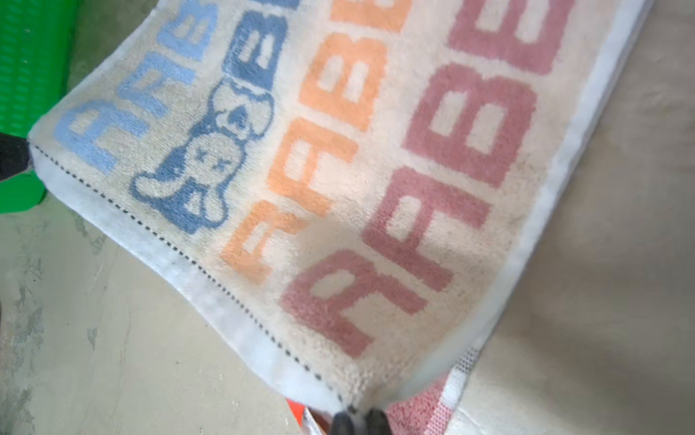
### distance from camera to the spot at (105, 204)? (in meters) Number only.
0.190

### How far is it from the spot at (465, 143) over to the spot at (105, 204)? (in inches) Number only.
7.2

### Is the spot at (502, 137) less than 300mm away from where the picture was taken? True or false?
True

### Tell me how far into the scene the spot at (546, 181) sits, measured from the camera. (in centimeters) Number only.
12.0

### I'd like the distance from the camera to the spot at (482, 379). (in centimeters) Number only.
12.9

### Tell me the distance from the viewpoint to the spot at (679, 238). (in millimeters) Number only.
103

